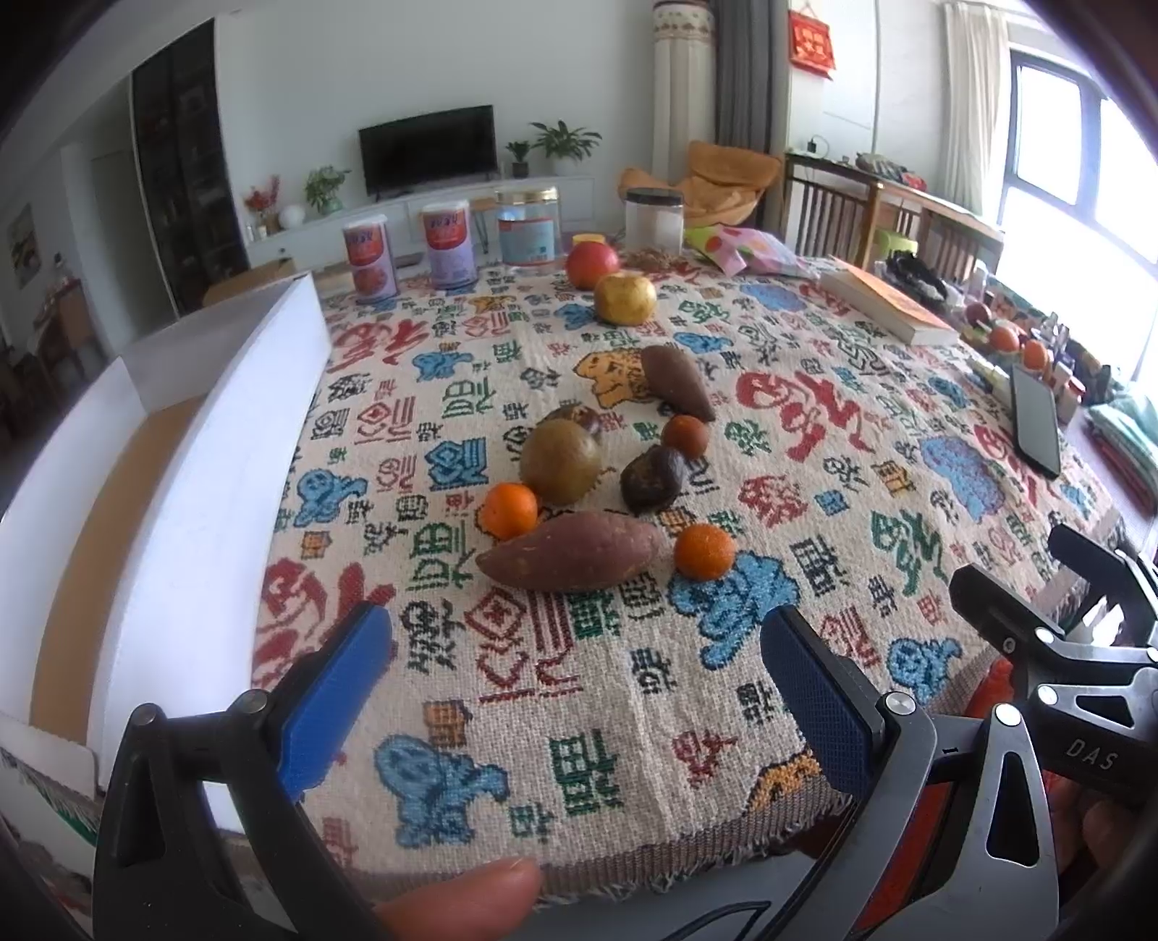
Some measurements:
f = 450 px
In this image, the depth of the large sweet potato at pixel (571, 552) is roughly 21.4 cm.
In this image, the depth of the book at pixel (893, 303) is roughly 46.7 cm.
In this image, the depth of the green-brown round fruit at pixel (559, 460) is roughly 25.4 cm.
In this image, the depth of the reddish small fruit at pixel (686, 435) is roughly 28.8 cm.
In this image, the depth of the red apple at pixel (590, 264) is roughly 49.6 cm.
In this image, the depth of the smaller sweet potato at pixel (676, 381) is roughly 33.3 cm.
